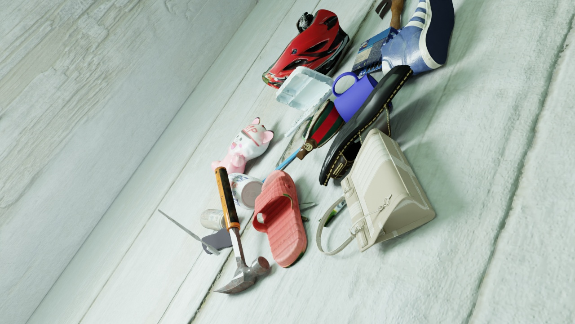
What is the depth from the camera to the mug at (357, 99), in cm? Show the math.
Edge pixels: (370, 74), (339, 114)
Physical span parallel to the image plane ~ 10.0 cm
Span in pixels = sqrt((370 - 339)**2 + (114 - 74)**2) = 51 px
Focal length ~ 410 px
Depth = focal length * physical span / span in pixels = 410 * 10.0 / 51 = 80.4 cm
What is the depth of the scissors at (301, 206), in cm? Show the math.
Edge pixels: (257, 217), (317, 204)
Physical span parallel to the image plane ~ 13.1 cm
Span in pixels = sqrt((317 - 257)**2 + (217 - 204)**2) = 61 px
Depth = focal length * physical span / span in pixels = 410 * 13.1 / 61 = 88.0 cm
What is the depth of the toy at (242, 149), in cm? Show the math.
Edge pixels: (211, 169), (260, 120)
Physical span parallel to the image plane ~ 19.6 cm
Span in pixels = sqrt((260 - 211)**2 + (169 - 120)**2) = 69 px
Depth = focal length * physical span / span in pixels = 410 * 19.6 / 69 = 116.5 cm
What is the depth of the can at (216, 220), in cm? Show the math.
Edge pixels: (200, 219), (224, 219)
Physical span parallel to the image plane ~ 6.3 cm
Span in pixels = 224 - 200 = 24 px
Depth = focal length * physical span / span in pixels = 410 * 6.3 / 24 = 107.6 cm
